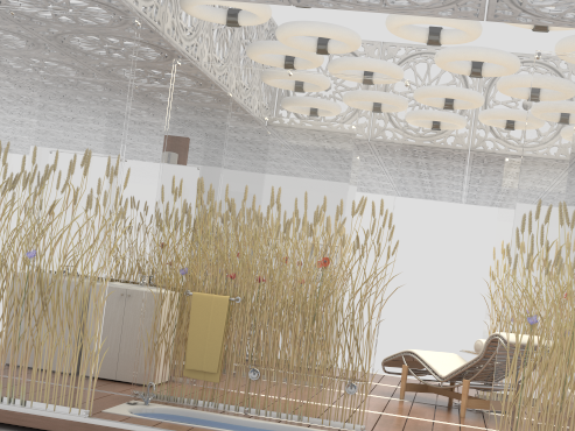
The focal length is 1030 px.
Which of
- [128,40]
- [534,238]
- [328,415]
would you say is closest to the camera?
[534,238]

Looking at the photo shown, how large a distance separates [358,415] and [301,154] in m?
1.98

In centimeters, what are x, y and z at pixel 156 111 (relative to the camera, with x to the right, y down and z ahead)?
(-117, -93, 925)

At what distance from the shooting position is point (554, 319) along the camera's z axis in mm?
6161

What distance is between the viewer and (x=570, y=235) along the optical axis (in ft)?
20.3

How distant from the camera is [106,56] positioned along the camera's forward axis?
672 centimetres

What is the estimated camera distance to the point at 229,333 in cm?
773

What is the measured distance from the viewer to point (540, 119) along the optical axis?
246 inches

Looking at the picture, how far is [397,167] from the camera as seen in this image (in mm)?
7626

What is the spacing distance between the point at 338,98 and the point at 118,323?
8.72 feet

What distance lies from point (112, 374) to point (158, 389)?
2.99ft

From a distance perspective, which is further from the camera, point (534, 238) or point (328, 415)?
point (328, 415)

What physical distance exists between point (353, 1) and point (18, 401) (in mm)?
3327

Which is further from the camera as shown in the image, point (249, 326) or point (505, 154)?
point (505, 154)

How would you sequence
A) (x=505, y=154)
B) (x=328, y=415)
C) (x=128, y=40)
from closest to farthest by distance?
1. (x=128, y=40)
2. (x=328, y=415)
3. (x=505, y=154)

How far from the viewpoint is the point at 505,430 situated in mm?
6156

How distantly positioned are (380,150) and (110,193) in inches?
83.1

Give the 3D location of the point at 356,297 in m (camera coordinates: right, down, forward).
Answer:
(0.50, 0.61, 7.60)

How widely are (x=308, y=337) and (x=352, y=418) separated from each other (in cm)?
68

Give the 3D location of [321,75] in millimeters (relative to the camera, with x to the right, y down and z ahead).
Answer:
(249, -1042, 7766)

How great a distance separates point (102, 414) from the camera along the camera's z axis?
682cm

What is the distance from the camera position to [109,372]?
857 centimetres

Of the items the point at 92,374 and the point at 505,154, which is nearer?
the point at 92,374
